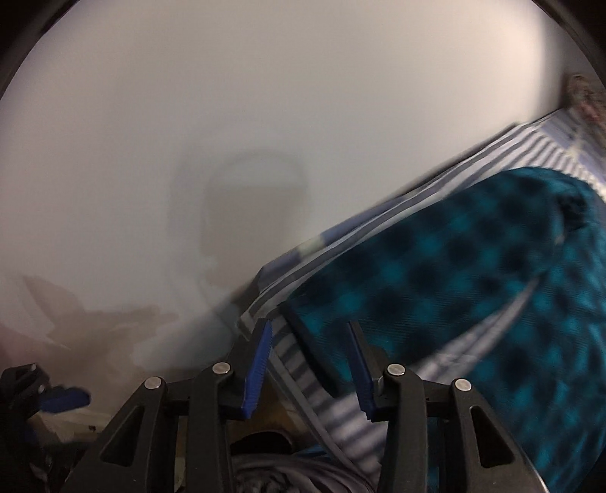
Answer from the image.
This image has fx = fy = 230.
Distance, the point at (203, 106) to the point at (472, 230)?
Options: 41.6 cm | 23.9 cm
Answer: 23.9 cm
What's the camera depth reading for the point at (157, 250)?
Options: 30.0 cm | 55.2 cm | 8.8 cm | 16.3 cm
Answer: 16.3 cm
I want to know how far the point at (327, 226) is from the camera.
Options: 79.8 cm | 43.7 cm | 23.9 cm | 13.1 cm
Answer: 23.9 cm
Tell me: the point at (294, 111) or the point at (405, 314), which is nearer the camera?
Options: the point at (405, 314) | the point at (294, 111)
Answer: the point at (294, 111)
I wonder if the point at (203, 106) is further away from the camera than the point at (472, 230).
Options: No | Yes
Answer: No
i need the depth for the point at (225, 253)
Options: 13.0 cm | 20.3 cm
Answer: 20.3 cm
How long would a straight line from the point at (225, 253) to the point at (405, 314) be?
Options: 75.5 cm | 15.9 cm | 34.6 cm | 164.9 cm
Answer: 15.9 cm
